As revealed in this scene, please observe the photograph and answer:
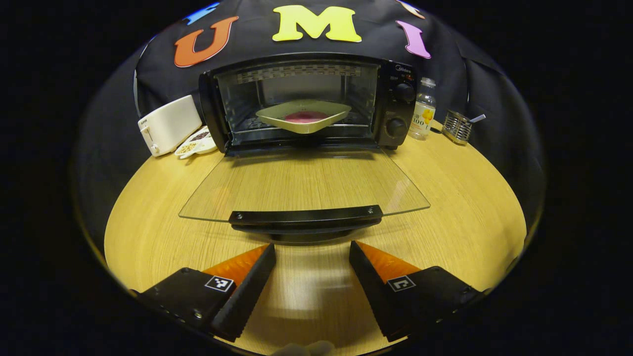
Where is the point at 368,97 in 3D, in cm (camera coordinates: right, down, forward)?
(8.7, -15.5, 21.2)

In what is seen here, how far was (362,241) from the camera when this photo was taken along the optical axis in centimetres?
14.4

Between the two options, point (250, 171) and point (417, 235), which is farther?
point (250, 171)

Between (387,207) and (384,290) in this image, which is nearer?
(384,290)

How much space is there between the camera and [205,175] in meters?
0.228

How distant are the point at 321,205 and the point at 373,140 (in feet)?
0.492

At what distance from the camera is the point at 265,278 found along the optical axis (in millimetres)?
102

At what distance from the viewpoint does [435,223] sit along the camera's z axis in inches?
5.89

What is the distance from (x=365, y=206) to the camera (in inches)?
5.12

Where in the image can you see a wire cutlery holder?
(457,126)

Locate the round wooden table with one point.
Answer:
(470, 198)

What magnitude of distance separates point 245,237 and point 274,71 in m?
0.298

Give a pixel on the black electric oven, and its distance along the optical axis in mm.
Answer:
(396, 106), 188 mm

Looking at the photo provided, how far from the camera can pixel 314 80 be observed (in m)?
0.338

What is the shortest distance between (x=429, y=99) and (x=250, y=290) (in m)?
0.446

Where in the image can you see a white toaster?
(167, 123)

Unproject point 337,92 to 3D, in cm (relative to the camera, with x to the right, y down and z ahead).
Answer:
(5.9, -26.6, 35.3)

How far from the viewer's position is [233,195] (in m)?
0.193

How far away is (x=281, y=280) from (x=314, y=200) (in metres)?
0.109

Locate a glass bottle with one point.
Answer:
[422,111]

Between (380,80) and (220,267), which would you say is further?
(380,80)

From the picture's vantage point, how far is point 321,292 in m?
0.104
